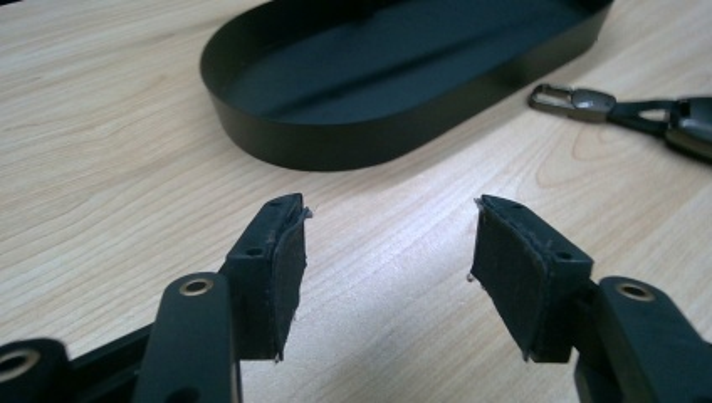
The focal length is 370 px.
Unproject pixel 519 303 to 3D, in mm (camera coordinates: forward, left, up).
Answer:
(79, -36, -22)

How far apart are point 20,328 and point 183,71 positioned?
18.4cm

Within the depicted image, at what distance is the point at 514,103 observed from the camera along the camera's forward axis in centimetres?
21.6

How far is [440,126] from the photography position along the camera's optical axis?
7.70 inches

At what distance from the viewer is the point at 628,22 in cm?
26.7

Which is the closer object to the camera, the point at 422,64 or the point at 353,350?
the point at 353,350

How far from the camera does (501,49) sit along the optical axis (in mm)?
251

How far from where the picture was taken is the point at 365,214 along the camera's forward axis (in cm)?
17.1

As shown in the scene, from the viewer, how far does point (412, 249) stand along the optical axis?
6.22 inches

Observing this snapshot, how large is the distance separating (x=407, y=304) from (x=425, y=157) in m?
0.083

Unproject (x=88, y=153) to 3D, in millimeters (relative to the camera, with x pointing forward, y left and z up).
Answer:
(209, 155, 28)

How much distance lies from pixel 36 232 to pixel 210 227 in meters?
0.086

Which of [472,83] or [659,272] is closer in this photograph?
[659,272]

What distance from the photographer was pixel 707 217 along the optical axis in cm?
15.9

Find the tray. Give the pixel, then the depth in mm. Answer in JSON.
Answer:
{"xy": [353, 143], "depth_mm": 174}

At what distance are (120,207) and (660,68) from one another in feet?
1.074

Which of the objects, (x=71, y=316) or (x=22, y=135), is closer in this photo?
(x=71, y=316)

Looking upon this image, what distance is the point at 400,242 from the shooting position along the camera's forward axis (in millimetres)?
161
